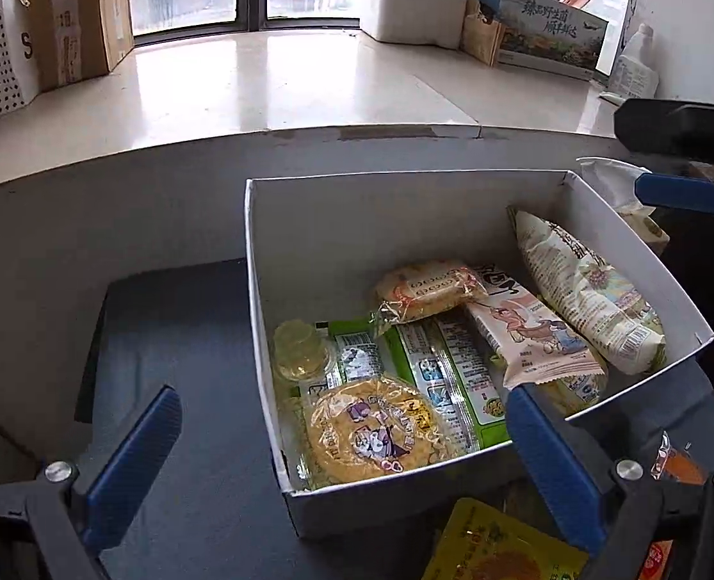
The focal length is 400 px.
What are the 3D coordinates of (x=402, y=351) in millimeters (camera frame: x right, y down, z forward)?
(34, 46, 290)

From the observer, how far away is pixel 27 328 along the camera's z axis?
1.098ft

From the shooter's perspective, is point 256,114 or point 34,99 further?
point 34,99

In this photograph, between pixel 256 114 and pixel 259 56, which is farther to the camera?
pixel 259 56

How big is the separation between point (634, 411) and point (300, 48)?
617mm

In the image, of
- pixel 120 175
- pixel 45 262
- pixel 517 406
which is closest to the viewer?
pixel 517 406

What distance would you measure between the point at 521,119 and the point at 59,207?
0.47m

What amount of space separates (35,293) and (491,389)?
0.44 m

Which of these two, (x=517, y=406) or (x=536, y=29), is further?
(x=536, y=29)

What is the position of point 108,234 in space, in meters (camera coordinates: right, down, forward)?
(-0.223, -0.048, 0.300)

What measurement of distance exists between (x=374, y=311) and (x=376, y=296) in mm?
13

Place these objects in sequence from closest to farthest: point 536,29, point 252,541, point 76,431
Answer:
point 252,541, point 76,431, point 536,29

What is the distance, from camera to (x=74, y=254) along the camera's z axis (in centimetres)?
29.9

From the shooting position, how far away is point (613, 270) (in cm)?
27.1

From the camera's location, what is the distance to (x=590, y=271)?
275 mm

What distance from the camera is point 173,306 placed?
32.2cm

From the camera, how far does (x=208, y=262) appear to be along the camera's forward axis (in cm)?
36.2

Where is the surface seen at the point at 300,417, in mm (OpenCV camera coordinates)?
(-37, 84, 248)

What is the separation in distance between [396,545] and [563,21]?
0.83 m

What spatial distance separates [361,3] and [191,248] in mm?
621

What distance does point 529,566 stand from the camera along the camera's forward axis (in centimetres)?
16.7

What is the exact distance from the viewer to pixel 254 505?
217mm

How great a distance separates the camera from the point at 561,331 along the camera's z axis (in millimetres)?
237
